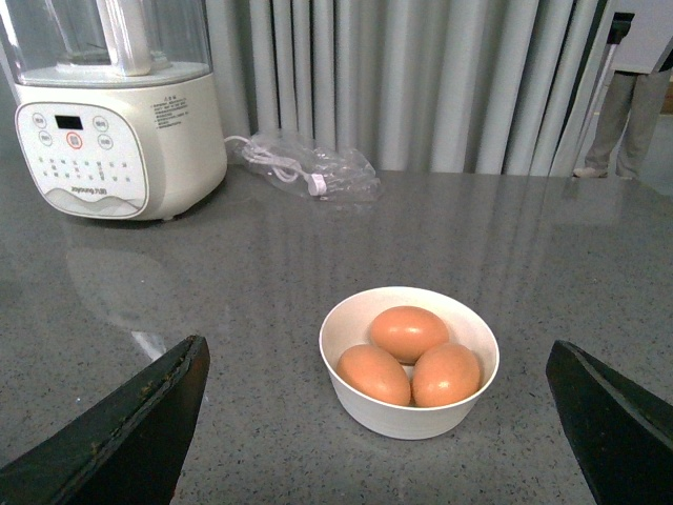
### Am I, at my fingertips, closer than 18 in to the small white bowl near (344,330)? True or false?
True

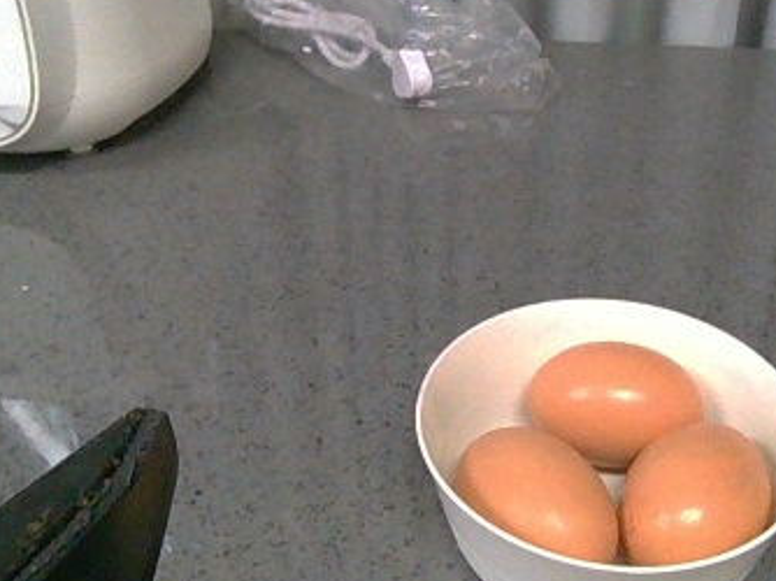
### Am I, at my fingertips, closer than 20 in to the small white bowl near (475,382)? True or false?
True

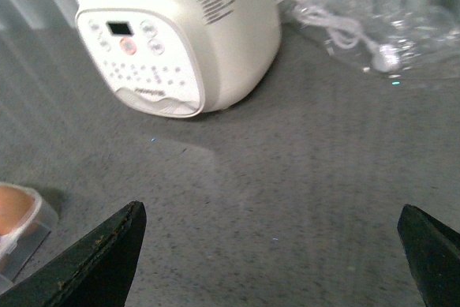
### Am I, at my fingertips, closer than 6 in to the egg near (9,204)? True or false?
False

